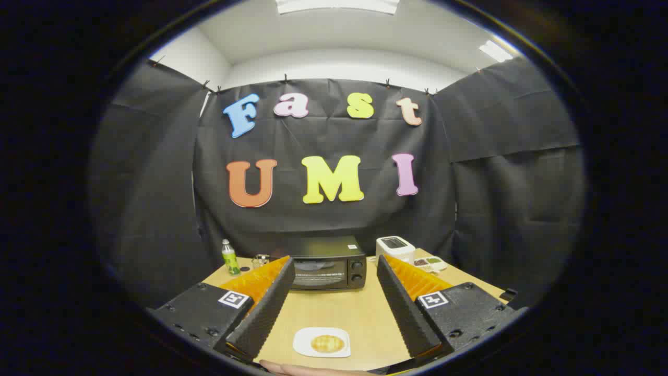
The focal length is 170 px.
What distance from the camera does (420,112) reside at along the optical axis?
1111 millimetres

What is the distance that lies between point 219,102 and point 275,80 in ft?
1.676

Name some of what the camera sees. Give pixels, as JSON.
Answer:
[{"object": "food", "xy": [327, 343]}]

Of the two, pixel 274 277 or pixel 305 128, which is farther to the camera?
pixel 305 128

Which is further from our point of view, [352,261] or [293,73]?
[293,73]

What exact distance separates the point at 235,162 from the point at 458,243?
162.7cm

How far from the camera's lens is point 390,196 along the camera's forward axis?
100.2cm

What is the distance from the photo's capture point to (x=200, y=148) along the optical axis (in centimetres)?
83.3

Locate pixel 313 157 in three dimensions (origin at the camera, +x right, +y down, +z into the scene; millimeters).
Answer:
(-150, -257, 1004)

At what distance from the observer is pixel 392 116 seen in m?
1.091

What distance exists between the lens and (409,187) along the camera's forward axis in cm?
102.3

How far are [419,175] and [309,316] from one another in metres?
1.082

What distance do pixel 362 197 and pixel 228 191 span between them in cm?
81.5

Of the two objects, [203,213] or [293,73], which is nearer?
[203,213]

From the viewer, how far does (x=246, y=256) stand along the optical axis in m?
0.857

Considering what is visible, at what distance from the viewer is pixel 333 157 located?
102.3cm

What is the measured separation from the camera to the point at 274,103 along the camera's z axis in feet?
3.241

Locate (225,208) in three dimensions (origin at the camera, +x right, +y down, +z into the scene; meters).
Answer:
(-0.675, 0.093, 0.860)
